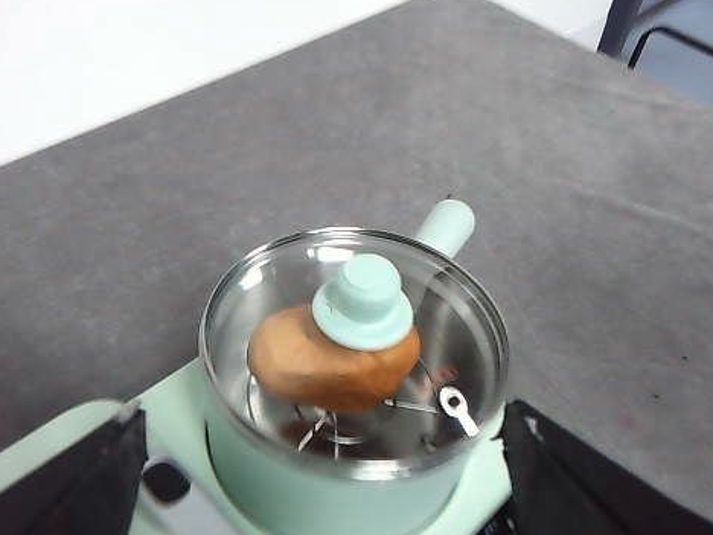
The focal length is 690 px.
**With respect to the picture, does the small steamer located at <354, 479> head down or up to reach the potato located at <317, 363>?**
Up.

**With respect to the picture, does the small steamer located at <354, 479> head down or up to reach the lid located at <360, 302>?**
Up.

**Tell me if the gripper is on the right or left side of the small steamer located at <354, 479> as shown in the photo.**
Left.

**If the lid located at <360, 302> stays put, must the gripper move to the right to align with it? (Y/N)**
Y.

